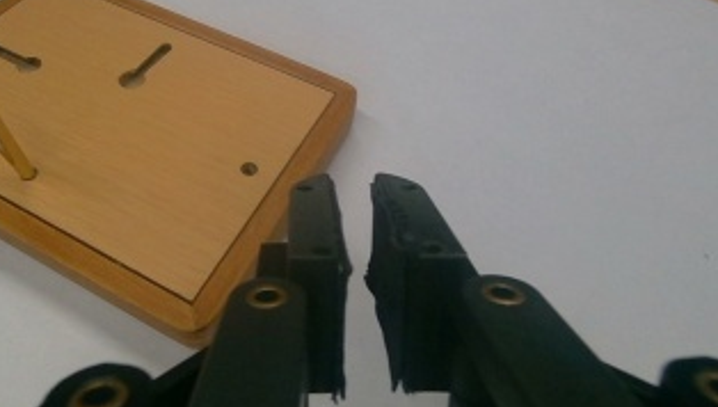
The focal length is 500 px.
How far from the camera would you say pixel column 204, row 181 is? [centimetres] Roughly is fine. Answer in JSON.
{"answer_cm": 17}
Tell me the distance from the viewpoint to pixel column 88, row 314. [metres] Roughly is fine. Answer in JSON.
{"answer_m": 0.17}
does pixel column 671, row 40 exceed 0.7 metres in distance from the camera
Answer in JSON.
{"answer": false}
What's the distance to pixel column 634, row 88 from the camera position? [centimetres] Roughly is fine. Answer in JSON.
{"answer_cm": 26}
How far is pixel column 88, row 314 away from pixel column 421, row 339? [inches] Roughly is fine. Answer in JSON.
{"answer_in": 5}
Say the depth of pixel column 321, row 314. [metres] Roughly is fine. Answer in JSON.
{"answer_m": 0.08}
